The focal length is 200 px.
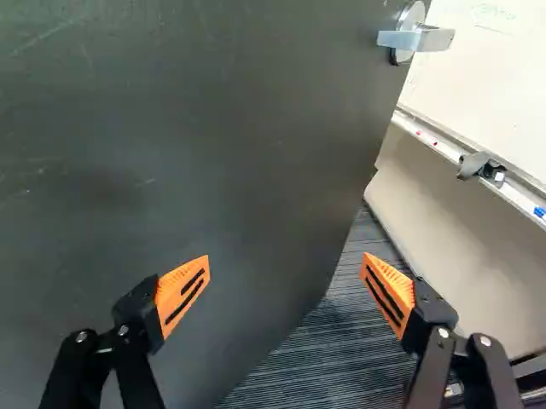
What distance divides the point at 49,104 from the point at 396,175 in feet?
4.91

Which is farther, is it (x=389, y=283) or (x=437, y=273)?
(x=437, y=273)

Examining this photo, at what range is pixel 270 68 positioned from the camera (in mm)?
194

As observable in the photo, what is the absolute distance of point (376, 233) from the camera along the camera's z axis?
4.419 feet

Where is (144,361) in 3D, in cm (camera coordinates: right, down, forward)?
(-5.9, 6.4, 8.7)

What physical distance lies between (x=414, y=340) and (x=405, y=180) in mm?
1329

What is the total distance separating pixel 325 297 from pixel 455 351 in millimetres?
1001

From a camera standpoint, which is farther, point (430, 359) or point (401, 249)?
point (401, 249)

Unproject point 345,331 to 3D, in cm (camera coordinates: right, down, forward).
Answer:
(29.1, 52.6, 91.0)

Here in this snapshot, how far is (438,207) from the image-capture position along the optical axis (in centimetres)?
99.5

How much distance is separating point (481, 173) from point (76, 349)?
923 millimetres

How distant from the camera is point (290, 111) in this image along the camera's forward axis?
239 millimetres

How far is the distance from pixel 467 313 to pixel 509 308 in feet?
0.58

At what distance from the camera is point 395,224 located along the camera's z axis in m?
1.29

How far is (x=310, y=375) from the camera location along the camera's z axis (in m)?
0.79

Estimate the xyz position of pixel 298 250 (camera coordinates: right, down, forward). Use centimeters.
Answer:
(4.2, 8.4, 48.3)

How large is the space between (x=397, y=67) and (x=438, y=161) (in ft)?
2.87

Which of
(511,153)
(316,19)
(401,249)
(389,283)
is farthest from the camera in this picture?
(401,249)

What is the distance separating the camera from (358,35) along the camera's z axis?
24.1cm

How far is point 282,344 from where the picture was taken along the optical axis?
86.6cm

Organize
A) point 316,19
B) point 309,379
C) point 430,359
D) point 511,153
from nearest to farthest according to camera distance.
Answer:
point 430,359 < point 316,19 < point 511,153 < point 309,379

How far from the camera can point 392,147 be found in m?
1.38

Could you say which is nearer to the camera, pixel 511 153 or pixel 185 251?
pixel 185 251
